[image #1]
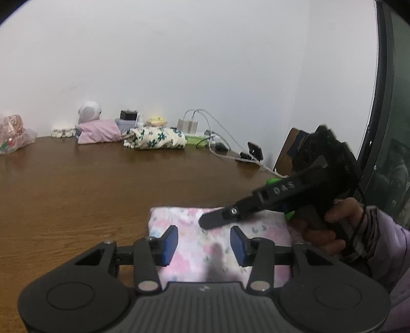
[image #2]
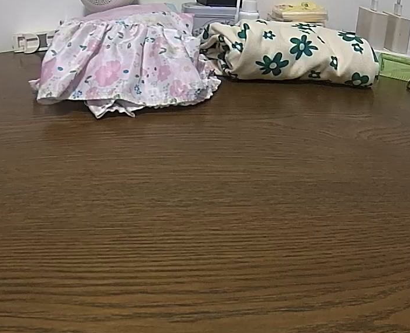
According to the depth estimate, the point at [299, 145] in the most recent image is 328mm from the camera.
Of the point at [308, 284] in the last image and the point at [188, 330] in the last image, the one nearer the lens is the point at [188, 330] in the last image.
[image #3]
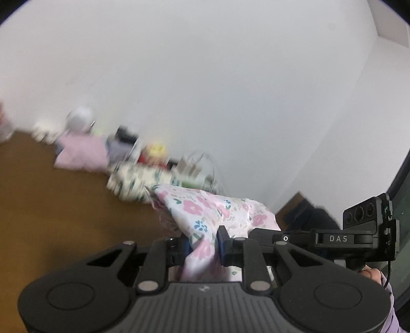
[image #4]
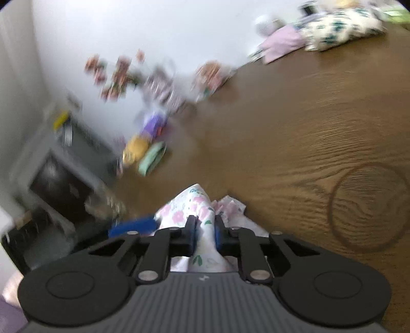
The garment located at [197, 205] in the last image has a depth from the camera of 151mm.
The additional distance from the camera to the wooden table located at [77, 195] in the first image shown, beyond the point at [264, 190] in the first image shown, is 92mm.
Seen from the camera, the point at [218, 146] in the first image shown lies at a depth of 758mm.
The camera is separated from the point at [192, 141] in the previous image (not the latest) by 699mm.
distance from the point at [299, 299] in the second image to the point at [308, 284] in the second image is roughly 11mm
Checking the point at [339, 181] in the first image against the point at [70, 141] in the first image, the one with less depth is the point at [339, 181] in the first image.
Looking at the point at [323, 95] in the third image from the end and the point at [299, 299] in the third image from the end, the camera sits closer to the point at [299, 299] in the third image from the end.
